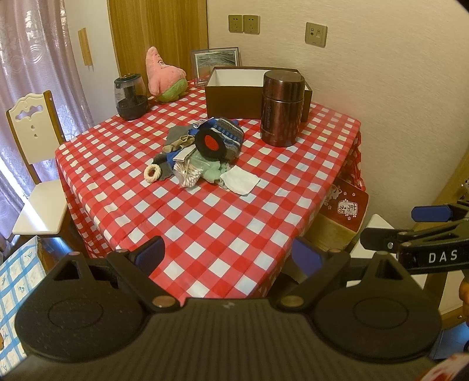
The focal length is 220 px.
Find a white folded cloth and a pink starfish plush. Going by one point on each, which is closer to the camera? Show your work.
White folded cloth: pixel (239, 182), depth ≈ 49.2 cm
Pink starfish plush: pixel (164, 76), depth ≈ 74.1 cm
Depths: 49.2 < 74.1
Closer to the camera: white folded cloth
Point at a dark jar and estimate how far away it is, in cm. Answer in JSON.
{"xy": [130, 98], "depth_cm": 69.5}
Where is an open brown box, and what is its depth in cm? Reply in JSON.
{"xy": [252, 91], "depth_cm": 62.9}
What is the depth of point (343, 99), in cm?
72.8
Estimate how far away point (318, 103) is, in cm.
81.1
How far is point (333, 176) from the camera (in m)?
0.503
